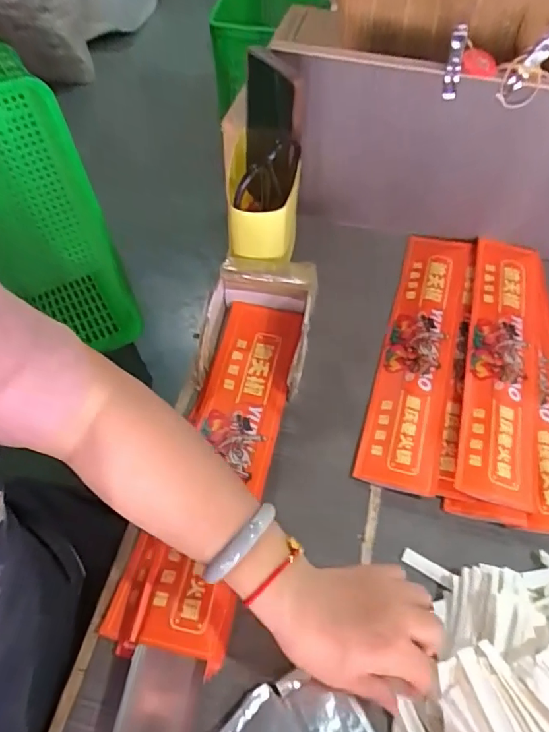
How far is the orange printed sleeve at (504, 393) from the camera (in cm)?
53.3
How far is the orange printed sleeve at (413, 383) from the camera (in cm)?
55.1
